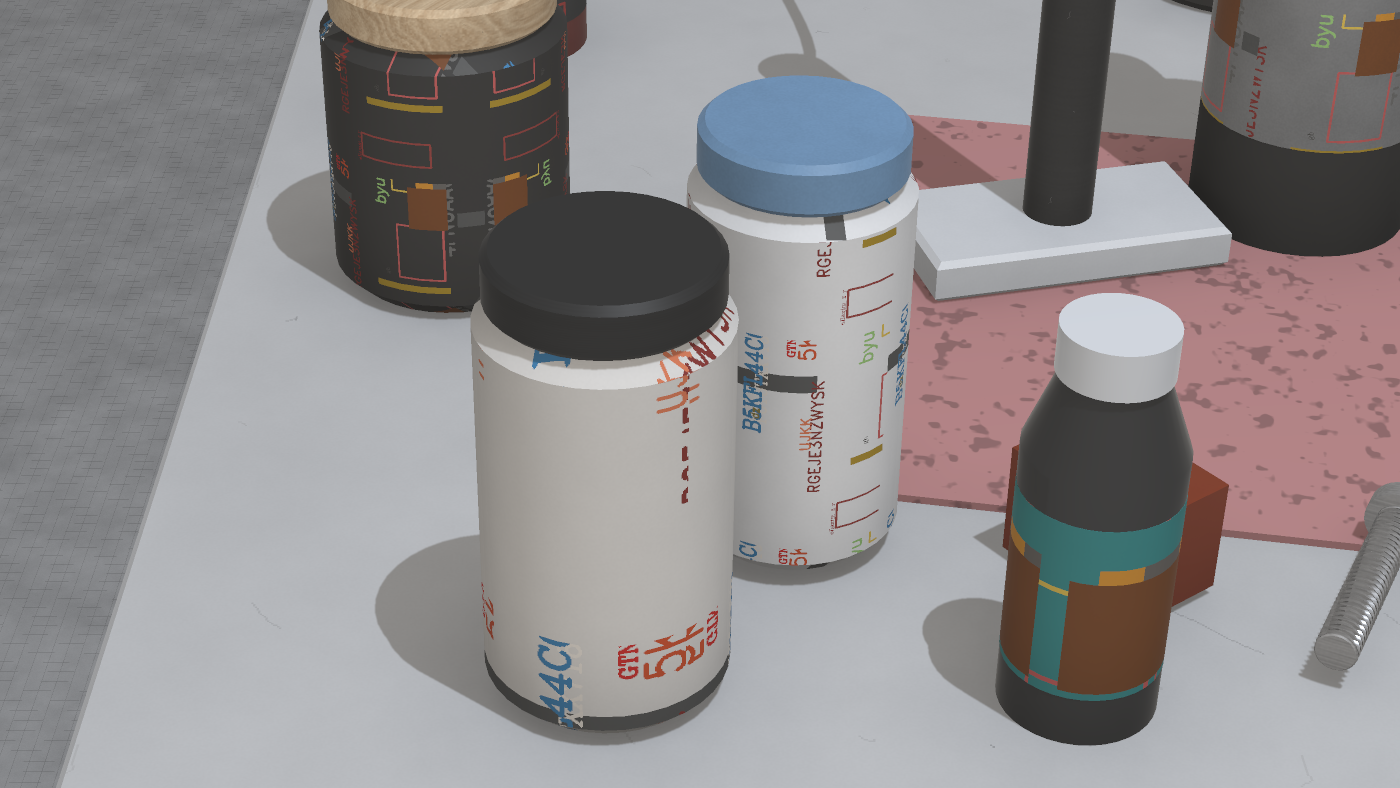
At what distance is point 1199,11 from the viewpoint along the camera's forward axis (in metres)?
1.031

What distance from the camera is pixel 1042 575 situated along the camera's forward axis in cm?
61.4

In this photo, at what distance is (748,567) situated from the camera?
69.9 cm

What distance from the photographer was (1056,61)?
0.804m

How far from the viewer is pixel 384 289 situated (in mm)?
809

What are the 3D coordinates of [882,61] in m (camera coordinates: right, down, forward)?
(0.073, -0.133, 0.985)

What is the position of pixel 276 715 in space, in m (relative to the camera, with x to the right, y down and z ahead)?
(-0.111, 0.084, 0.642)

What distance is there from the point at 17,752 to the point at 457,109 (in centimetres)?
110.1

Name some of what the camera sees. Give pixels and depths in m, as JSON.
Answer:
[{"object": "bottle", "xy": [1096, 526], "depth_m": 0.599}, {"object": "bolt", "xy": [1364, 583], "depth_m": 0.668}]

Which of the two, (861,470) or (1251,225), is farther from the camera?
(1251,225)

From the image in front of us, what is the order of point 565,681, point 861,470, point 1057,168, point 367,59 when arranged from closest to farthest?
point 565,681, point 861,470, point 367,59, point 1057,168

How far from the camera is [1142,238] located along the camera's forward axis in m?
0.829

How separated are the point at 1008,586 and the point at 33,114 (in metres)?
2.126

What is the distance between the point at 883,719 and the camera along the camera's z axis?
0.643 m

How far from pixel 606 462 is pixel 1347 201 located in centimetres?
36.2

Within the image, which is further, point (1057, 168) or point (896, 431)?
point (1057, 168)

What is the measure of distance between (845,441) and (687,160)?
0.267 m

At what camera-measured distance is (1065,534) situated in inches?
23.75
